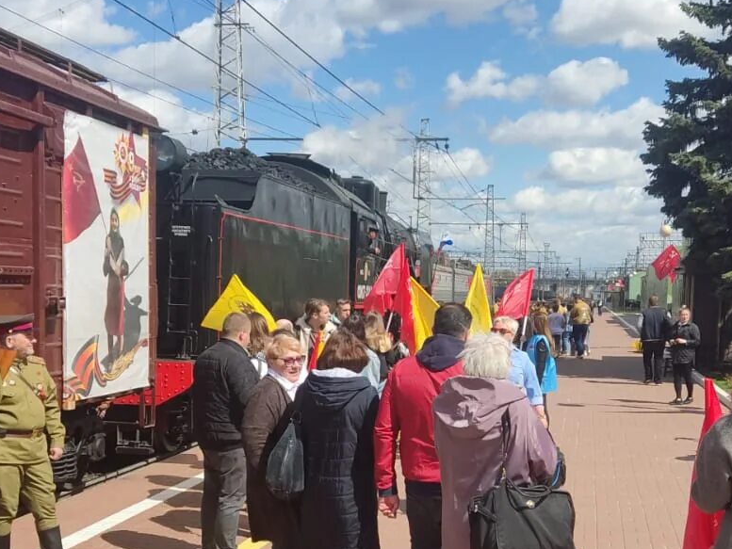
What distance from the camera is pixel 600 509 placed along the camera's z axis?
8.42 m

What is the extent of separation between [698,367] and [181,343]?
52.5 ft

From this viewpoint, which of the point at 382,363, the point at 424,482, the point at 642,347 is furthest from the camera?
the point at 642,347

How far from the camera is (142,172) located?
9006 millimetres

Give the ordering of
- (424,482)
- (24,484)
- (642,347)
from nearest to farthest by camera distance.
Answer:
(424,482)
(24,484)
(642,347)

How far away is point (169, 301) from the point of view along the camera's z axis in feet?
37.2

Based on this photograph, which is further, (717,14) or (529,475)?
(717,14)

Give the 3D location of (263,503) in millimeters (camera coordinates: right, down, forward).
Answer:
(-501, 1117, 4881)

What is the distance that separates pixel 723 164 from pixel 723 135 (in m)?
0.70

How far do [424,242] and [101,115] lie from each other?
1576 centimetres

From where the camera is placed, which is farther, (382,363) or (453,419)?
(382,363)

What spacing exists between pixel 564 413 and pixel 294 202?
5.22 meters

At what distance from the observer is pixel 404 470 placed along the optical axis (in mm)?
4590

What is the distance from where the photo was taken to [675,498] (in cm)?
889

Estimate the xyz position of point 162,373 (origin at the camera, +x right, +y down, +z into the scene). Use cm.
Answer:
(-203, 99, 1008)

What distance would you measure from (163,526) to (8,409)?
2.27m

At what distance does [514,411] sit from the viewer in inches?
152

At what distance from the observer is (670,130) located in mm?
21826

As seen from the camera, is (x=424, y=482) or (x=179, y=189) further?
(x=179, y=189)

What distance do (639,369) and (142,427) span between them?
1669 centimetres

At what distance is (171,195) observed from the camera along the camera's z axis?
12.0 meters

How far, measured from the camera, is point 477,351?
3956 millimetres

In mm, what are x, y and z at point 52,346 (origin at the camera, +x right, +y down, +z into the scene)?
(-2355, 541, 7590)
